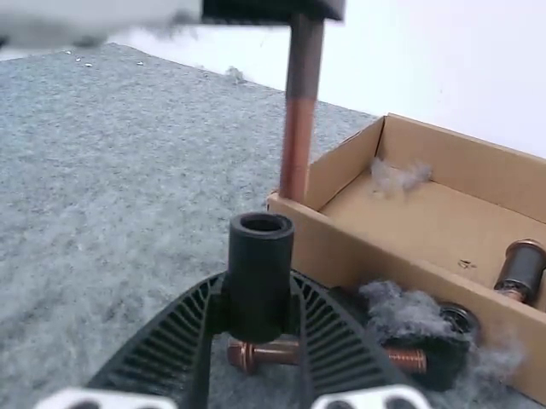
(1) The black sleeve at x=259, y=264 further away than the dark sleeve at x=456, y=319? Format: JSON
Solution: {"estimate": false}
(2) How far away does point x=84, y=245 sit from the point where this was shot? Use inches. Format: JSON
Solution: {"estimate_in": 9}
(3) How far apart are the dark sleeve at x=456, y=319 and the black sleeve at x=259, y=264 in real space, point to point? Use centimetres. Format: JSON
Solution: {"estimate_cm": 9}
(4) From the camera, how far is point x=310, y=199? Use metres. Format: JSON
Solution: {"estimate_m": 0.24}
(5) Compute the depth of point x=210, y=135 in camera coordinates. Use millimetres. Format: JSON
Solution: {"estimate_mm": 361}
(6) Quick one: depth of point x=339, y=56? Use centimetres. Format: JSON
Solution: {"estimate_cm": 42}
